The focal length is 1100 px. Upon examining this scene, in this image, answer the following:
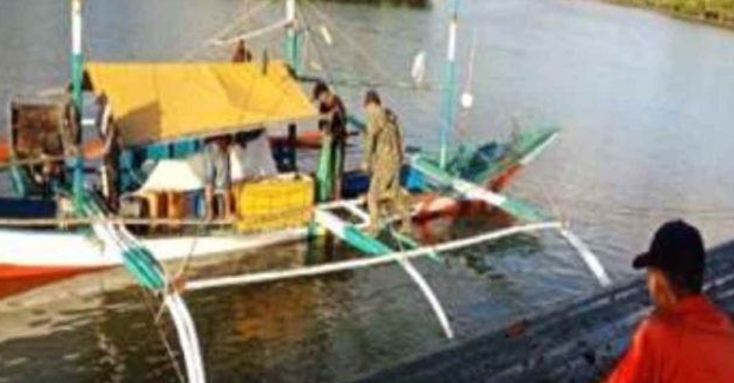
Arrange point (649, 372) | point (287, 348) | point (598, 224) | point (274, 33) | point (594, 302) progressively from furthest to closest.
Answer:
point (274, 33) → point (598, 224) → point (287, 348) → point (594, 302) → point (649, 372)

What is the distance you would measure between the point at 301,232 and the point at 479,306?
2.97 metres

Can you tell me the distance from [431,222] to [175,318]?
842 cm

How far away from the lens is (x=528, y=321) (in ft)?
30.4

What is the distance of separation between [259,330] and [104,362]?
2114 mm

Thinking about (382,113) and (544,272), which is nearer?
(382,113)

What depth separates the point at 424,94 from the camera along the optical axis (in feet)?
109

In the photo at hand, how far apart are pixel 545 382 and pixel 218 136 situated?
26.2 ft

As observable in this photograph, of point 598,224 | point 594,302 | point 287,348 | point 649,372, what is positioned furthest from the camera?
point 598,224

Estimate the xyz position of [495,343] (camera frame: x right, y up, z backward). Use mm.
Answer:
(1023, -1216, -8792)

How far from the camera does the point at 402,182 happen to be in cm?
1859

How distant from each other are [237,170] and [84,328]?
11.4ft

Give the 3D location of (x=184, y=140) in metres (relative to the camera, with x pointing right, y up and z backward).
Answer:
(-2.52, 0.70, -15.24)

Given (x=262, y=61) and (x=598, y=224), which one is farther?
(x=598, y=224)

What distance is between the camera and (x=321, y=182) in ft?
54.1

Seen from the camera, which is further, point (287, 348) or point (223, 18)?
point (223, 18)

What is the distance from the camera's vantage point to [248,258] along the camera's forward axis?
16.2 meters

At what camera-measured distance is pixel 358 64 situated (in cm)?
3902

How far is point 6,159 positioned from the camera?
16.1 meters

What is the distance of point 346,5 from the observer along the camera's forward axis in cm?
6256

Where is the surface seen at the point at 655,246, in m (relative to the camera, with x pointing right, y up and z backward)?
(1.12, -0.22, -4.26)

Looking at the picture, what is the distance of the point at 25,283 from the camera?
14226 mm

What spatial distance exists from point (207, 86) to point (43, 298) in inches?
156
